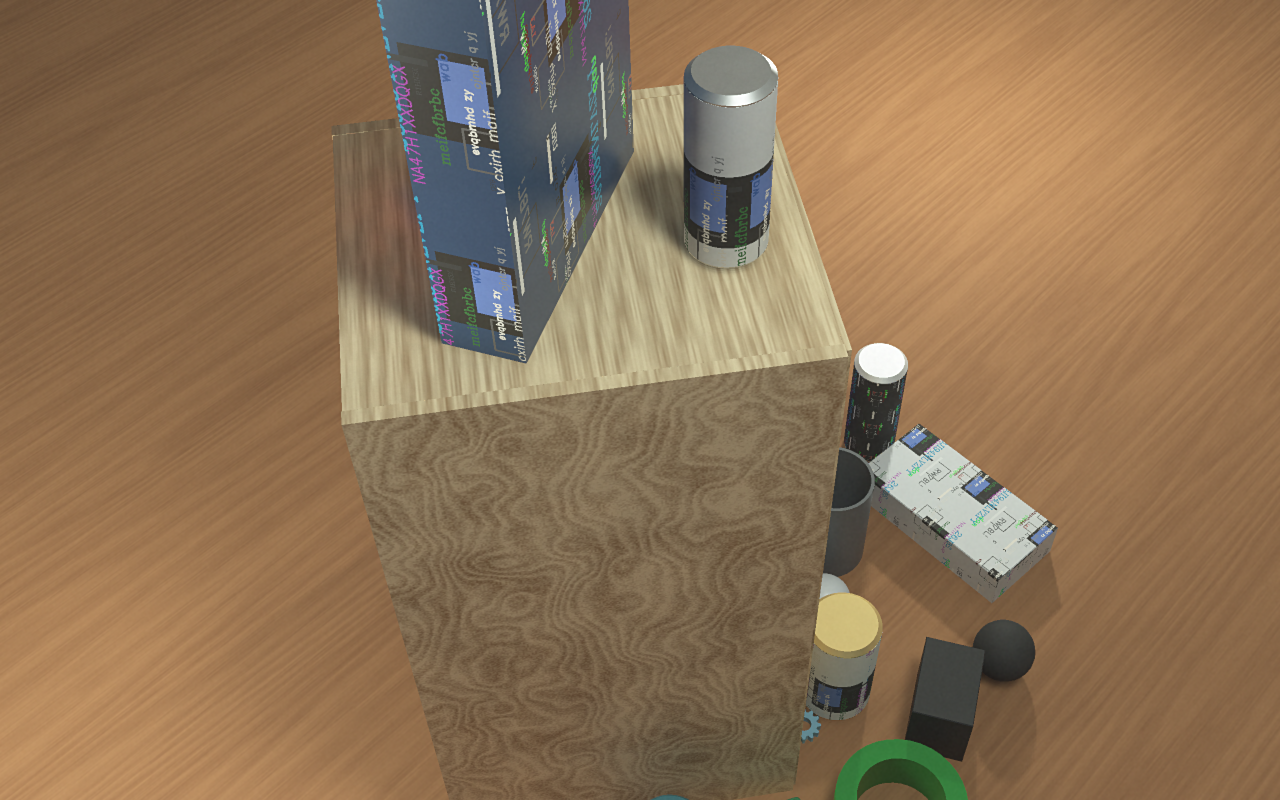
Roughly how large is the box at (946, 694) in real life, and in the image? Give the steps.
Real size ≈ 9.6 cm
Edge pixels: (935, 750), (956, 644)
Size in the image = √((956 - 935)² + (750 - 644)²) = 108 px
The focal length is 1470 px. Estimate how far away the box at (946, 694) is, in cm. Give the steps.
Depth = focal length · real size / size in the image = 1470 · 9.6 / 108 = 130.7 cm
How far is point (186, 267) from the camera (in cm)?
175.1
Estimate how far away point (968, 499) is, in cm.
145.5
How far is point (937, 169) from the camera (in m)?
1.831
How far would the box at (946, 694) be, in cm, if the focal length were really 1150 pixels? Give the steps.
Depth = focal length · real size / size in the image = 1150 · 9.6 / 108 = 102.2 cm
